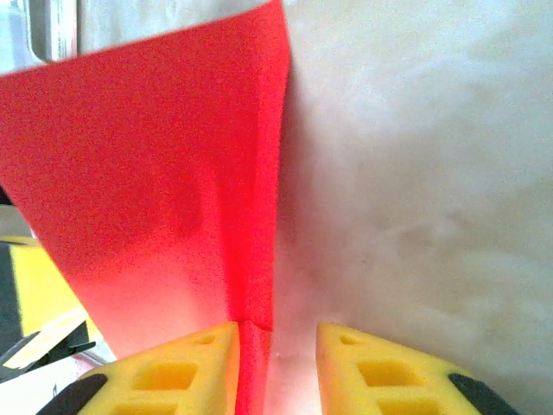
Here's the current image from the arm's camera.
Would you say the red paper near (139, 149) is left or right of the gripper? left
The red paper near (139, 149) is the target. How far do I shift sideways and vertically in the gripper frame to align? 41 mm to the left, 46 mm up
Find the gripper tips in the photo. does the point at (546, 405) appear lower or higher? lower
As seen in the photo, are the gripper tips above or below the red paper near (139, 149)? below
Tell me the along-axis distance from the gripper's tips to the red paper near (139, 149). 29 mm
